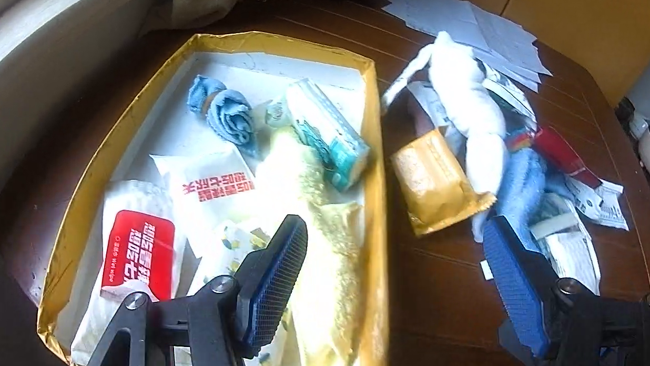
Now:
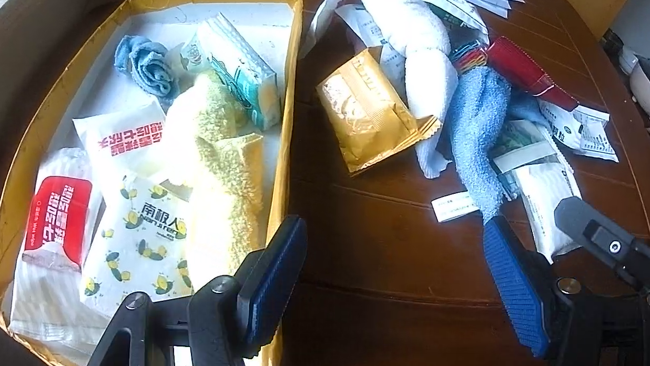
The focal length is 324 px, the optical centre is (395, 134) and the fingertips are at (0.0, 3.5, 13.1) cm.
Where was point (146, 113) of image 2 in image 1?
[229, 161]
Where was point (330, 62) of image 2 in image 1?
[399, 133]
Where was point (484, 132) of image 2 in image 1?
[527, 207]
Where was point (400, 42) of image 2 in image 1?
[464, 124]
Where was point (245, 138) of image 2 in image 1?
[348, 205]
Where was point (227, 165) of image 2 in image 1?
[335, 228]
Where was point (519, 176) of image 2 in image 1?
[550, 243]
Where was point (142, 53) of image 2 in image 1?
[228, 102]
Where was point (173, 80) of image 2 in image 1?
[252, 132]
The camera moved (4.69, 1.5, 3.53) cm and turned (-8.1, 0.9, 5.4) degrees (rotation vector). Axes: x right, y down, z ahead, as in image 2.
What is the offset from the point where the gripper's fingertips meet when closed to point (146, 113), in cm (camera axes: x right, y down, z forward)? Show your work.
Match in image 1: (229, 161)
Lens distortion: too large to triangulate
Estimated depth ≈ 16.6 cm
Right of the camera ≈ -16.3 cm
Down from the camera ≈ -1.4 cm
From the fingertips = (right, down, depth) − fingertips = (-16.3, -1.4, 16.6) − (0.0, 3.5, 13.1) = (-16.3, -4.9, 3.5) cm
Would the fingertips close on that exact spot? no
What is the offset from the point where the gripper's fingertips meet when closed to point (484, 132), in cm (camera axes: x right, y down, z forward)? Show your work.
Match in image 1: (527, 207)
Lens distortion: too large to triangulate
Estimated depth ≈ 21.2 cm
Right of the camera ≈ 6.0 cm
Down from the camera ≈ -0.1 cm
From the fingertips = (right, down, depth) − fingertips = (6.0, -0.1, 21.2) − (0.0, 3.5, 13.1) = (6.0, -3.6, 8.1) cm
Would the fingertips close on that exact spot? no
